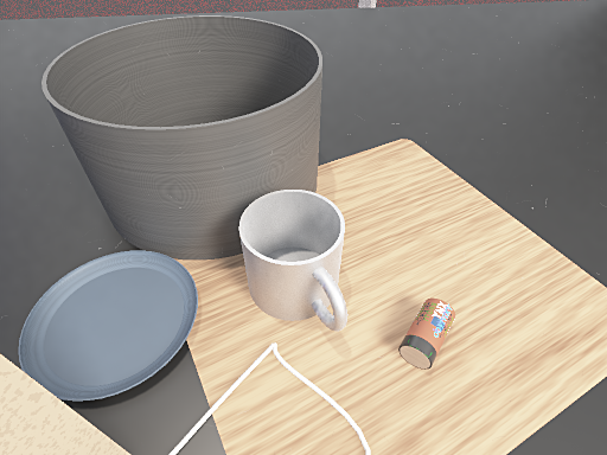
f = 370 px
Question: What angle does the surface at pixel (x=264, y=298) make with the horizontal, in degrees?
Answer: 90

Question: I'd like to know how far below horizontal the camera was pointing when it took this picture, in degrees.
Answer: 46

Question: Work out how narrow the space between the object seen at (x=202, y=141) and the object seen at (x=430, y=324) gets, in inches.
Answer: 5.8

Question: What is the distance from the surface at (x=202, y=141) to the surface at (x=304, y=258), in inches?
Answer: 5.7

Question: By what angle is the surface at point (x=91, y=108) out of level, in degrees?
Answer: 90

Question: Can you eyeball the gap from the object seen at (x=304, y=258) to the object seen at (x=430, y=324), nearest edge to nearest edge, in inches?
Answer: 1.8

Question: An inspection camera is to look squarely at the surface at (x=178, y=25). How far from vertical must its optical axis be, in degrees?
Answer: 90

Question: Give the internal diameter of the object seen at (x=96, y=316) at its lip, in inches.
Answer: 5.2

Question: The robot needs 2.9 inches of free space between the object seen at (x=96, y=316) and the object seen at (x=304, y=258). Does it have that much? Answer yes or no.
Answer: no

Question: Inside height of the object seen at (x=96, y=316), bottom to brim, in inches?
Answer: 0.3

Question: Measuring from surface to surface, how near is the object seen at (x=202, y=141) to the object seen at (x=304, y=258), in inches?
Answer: 0.5

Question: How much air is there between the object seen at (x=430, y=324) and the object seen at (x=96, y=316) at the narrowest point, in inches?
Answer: 6.3

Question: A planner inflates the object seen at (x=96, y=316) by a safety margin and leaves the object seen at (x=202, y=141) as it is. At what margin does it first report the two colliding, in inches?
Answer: 0.2

